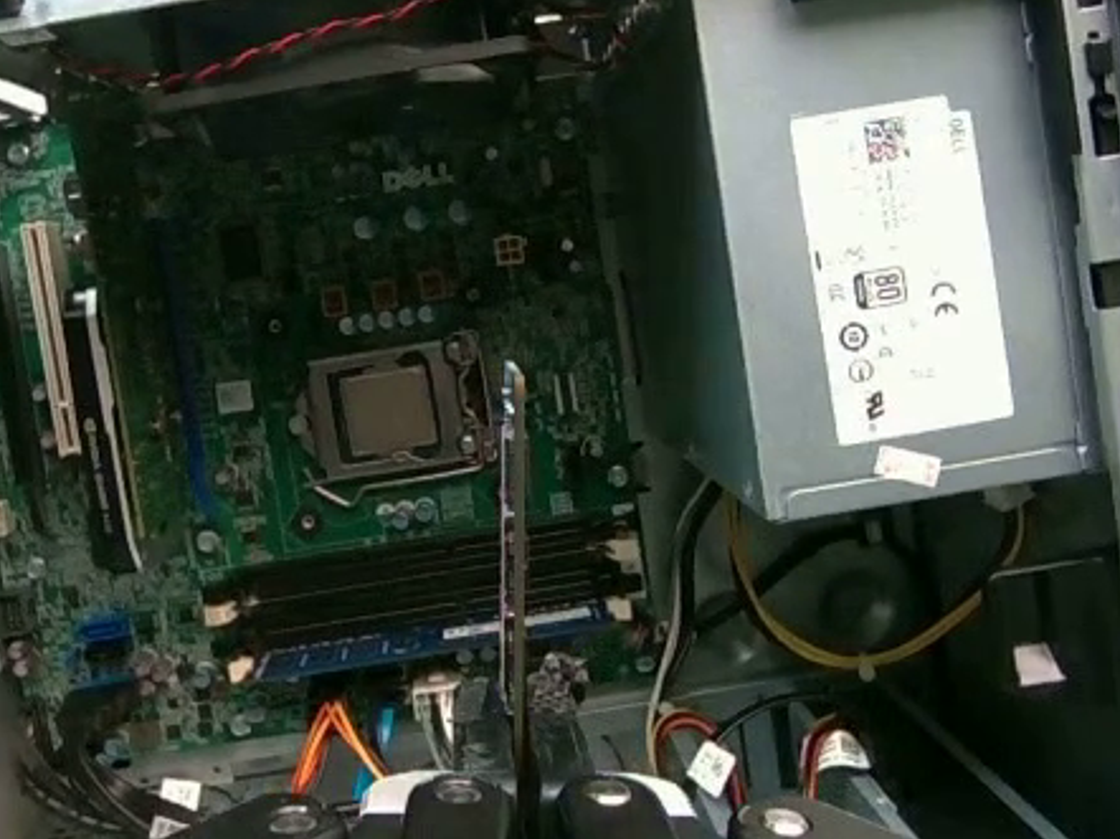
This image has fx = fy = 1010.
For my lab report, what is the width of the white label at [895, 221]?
That'd be about 4.2 centimetres.
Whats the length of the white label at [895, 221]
Roughly 7.7 centimetres.
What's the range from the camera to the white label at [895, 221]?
About 23.5 centimetres.
